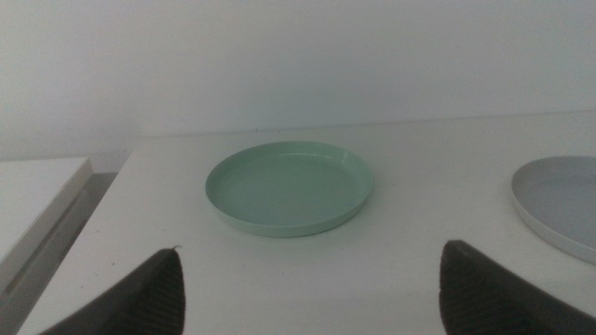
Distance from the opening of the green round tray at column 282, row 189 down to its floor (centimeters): 1.6
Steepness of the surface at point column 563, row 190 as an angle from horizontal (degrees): 1
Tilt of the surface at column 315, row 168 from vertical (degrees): 88
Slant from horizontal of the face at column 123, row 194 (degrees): 0
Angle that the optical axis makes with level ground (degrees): 29
